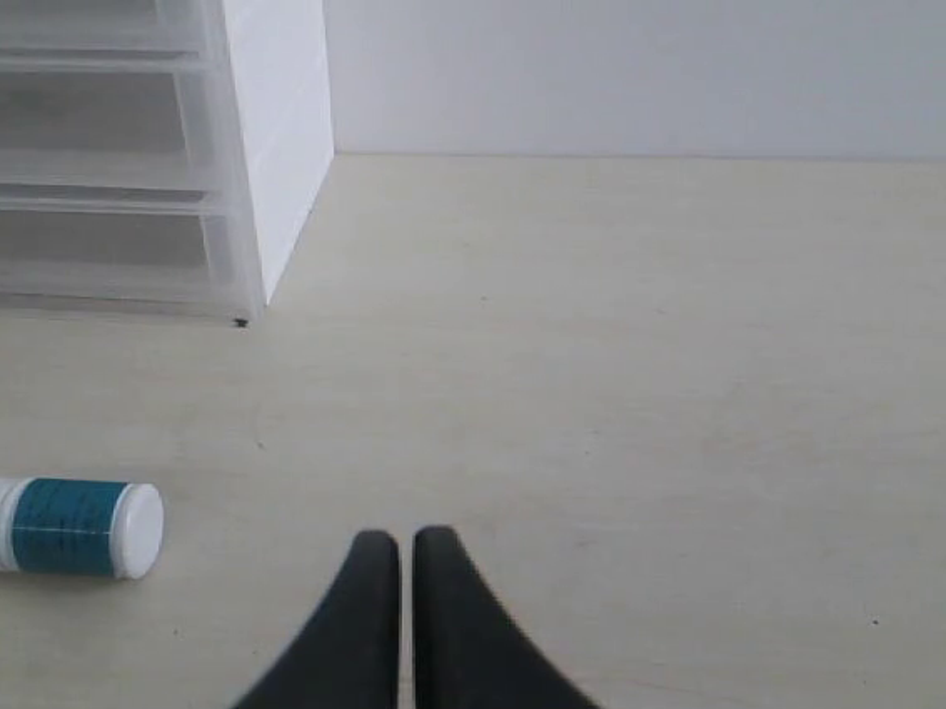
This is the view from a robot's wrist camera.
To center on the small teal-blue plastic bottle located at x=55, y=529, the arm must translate left.
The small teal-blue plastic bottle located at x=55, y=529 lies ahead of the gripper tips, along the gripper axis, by 17 cm.
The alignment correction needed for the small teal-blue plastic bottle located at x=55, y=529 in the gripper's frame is 13 cm to the left and 9 cm down.
